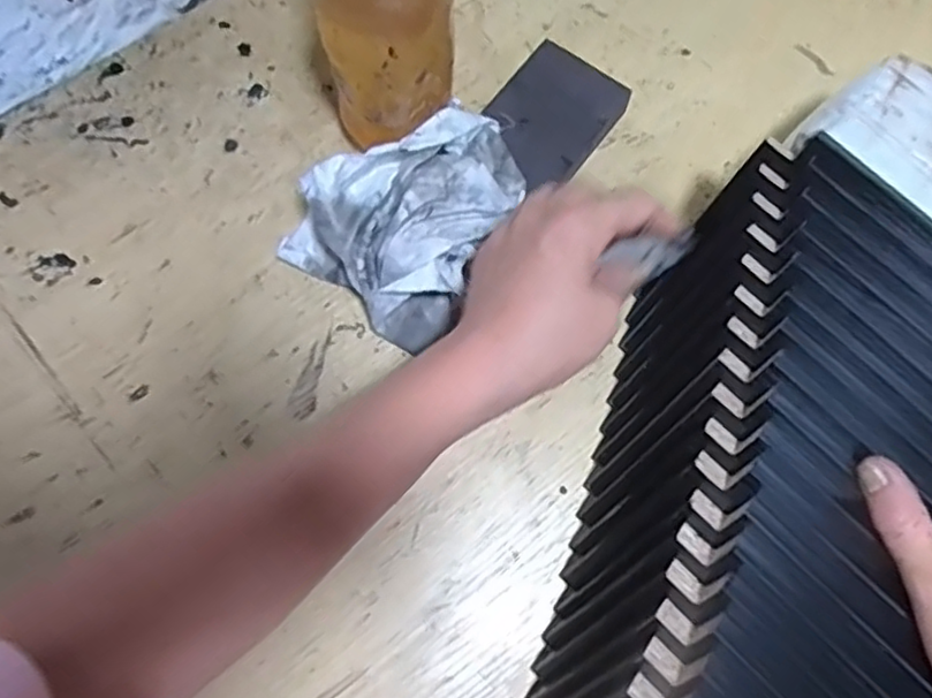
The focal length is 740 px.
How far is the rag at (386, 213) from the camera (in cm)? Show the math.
Opposite edges: (494, 119), (376, 334)
Actual size ≈ 14.7 cm
Size in the image = √((494 - 376)² + (334 - 119)²) = 245 px
Depth = focal length · actual size / size in the image = 740 · 14.7 / 245 = 44.4 cm
